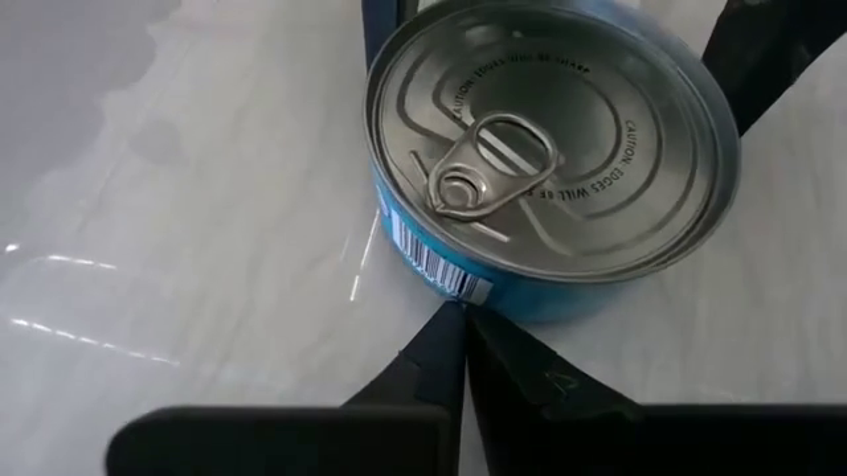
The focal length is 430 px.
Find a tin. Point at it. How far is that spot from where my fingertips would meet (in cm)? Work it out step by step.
Where the fingertips would meet: pixel (467, 317), depth ≈ 11.0 cm
Tin: pixel (551, 130), depth ≈ 9.4 cm
Forward = object depth - fingertip depth = 9.4 - 11.0 = -1.6 cm
Right of the fingertips ≈ 1.7 cm
Down from the fingertips ≈ -4.4 cm
Straight-line distance = √(forward² + right² + down²) = √((-1.6)² + 1.7² + (-4.4)²) = 5.0 cm
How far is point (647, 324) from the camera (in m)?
0.118
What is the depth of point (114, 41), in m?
0.168
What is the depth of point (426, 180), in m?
0.090
